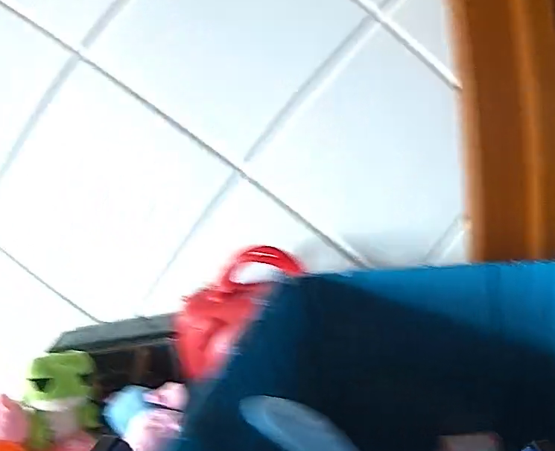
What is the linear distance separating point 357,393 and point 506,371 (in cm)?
21.5

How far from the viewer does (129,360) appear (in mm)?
768

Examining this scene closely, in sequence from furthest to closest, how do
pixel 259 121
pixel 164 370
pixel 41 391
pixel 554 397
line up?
1. pixel 259 121
2. pixel 164 370
3. pixel 41 391
4. pixel 554 397

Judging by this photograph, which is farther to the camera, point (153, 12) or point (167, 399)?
point (153, 12)

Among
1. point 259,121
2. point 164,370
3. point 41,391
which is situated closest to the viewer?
point 41,391

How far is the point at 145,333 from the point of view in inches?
31.47

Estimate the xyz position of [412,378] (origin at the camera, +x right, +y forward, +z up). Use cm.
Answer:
(18.4, 58.1, -20.6)

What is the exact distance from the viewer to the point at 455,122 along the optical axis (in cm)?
89.3

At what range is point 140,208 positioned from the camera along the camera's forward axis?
2.860 feet

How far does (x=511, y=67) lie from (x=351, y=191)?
0.409m

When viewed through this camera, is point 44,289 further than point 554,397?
Yes

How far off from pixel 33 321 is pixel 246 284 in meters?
0.494

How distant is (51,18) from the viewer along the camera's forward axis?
0.800 meters

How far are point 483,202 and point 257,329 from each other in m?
0.584

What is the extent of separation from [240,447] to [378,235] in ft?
2.188

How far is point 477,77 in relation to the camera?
77.1cm

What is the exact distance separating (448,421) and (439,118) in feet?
1.965

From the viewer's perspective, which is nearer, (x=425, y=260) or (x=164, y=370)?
(x=164, y=370)

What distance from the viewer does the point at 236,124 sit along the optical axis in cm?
86.4

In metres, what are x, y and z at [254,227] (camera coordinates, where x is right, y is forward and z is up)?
(-0.045, 0.894, -0.004)

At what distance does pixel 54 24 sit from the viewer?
0.803 meters

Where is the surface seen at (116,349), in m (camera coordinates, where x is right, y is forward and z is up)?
(-0.292, 0.765, -0.212)

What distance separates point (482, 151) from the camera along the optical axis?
79.3 centimetres
